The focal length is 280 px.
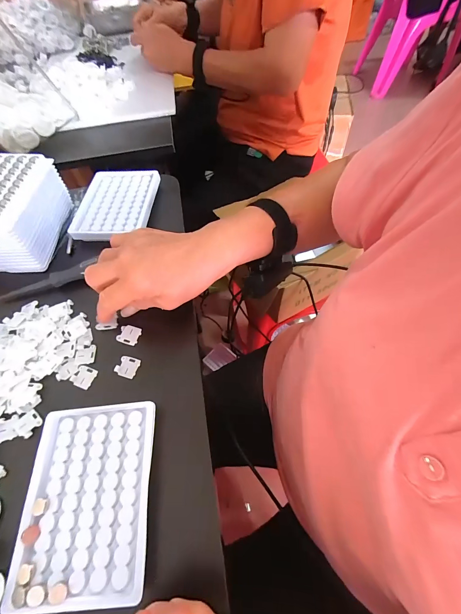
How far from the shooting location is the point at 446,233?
0.16 metres

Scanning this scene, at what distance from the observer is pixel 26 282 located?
35.7cm

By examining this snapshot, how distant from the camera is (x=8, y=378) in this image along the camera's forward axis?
27.0 cm

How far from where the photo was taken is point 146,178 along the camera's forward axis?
0.42m

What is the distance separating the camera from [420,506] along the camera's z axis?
0.534 feet

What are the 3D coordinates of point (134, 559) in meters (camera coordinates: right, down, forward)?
(-0.068, 0.180, 0.197)

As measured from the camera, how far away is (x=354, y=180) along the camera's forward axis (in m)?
0.28

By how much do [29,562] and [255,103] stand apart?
80.7cm

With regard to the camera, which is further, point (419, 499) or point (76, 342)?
point (76, 342)

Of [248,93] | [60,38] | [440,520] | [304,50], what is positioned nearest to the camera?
[440,520]

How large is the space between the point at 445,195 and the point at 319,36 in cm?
57.5

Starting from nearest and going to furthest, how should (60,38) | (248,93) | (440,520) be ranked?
(440,520) < (248,93) < (60,38)

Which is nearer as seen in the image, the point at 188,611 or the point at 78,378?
the point at 188,611

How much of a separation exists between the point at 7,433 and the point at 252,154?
0.74m

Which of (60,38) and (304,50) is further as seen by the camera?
(60,38)

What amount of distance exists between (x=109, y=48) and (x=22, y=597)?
3.247 ft

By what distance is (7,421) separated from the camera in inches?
10.24

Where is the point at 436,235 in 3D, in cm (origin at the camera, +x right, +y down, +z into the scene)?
(12.5, -4.4, 16.8)

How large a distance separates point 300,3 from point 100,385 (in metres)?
1.12

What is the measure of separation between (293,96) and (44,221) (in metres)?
0.56

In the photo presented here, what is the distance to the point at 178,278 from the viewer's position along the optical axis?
0.851ft

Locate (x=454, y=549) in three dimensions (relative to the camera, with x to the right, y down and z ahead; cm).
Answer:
(12.1, 13.1, 14.9)

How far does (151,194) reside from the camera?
15.88 inches
